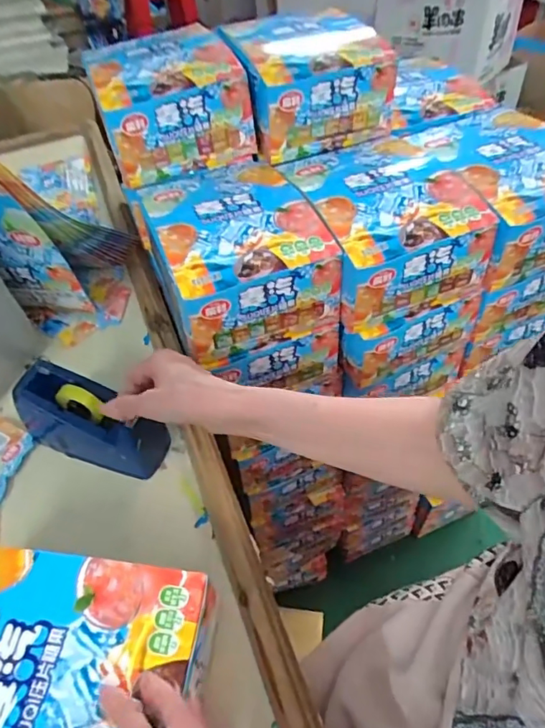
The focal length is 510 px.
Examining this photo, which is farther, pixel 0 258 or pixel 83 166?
pixel 83 166

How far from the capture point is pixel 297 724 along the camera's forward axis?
1.172ft

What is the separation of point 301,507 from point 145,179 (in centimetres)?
50.5

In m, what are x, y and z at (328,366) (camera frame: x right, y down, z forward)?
(0.063, 0.003, 0.573)

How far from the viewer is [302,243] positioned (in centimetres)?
47.0

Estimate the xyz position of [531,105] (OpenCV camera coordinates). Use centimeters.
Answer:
(105.4, -104.9, 206.2)

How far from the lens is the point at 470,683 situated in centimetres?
35.8

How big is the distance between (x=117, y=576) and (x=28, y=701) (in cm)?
8.1

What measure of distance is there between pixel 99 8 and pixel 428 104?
163.8cm

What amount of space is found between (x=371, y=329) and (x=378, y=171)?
0.544 feet

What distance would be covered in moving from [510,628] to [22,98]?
1096mm

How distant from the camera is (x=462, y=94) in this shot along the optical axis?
25.34 inches

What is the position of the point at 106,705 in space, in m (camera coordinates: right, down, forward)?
(-0.098, 0.201, 0.299)

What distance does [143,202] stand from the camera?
1.764 feet

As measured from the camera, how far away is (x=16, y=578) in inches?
13.62

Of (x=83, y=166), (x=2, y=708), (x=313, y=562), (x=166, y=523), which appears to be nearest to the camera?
(x=2, y=708)

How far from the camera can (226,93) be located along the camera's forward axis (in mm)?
532

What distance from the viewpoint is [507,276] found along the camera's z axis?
1.759 feet

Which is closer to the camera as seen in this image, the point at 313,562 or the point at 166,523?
the point at 166,523

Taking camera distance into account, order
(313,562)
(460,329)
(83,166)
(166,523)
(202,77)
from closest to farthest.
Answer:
(166,523), (202,77), (460,329), (83,166), (313,562)

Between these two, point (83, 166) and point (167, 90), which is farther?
point (83, 166)

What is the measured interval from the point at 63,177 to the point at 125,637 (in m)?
0.742

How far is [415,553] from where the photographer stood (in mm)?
1059
